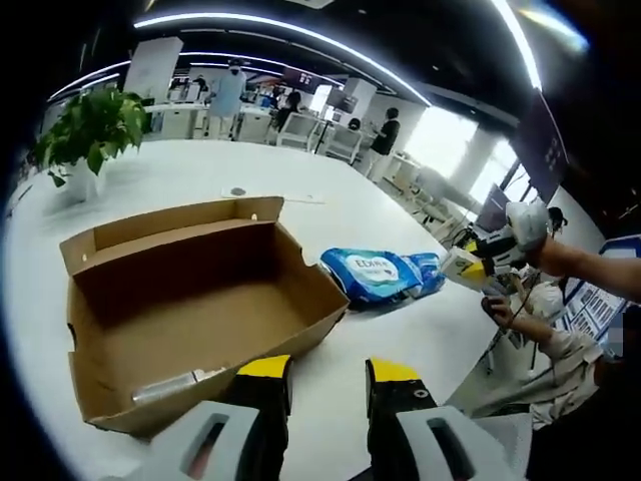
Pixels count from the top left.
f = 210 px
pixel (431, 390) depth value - 0.260 m.
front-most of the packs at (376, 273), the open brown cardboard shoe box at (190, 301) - The open brown cardboard shoe box.
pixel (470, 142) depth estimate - 3.163 m.
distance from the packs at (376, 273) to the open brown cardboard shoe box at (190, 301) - 0.296 m.
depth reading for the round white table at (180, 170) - 0.471 m.
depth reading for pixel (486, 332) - 0.429 m.
